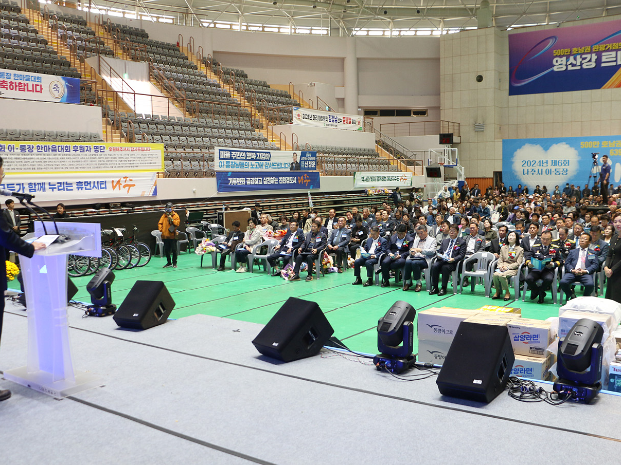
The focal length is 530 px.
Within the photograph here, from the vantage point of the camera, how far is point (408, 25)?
30.2 meters

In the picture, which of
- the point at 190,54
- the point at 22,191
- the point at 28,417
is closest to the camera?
the point at 28,417

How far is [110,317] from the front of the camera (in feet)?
20.0

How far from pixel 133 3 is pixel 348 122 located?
1275 centimetres

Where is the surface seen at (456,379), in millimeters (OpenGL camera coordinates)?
(972, -990, -3584)

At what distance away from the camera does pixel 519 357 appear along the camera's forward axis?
425cm

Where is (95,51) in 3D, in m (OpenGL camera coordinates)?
(-8.36, 7.06, -20.01)

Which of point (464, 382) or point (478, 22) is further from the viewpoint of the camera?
point (478, 22)

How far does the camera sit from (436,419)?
3.34 m

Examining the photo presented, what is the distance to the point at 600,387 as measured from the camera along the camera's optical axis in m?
3.62

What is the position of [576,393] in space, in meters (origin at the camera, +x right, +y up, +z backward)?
(1.75, -1.07, -3.57)

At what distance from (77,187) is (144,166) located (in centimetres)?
190

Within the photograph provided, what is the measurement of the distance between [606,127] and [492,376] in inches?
1043

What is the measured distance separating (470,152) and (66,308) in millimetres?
26836

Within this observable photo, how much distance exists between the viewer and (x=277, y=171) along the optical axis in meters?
17.3

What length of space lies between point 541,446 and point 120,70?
19999mm

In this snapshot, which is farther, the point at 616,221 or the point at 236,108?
the point at 236,108

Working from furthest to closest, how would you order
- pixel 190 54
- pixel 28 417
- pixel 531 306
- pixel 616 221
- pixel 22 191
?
pixel 190 54 > pixel 22 191 > pixel 531 306 > pixel 616 221 > pixel 28 417

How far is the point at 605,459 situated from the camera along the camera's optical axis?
9.24 feet

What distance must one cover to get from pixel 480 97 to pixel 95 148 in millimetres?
21090

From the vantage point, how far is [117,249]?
11.5 metres

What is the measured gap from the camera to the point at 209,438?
3068 millimetres

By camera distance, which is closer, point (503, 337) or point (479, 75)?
point (503, 337)
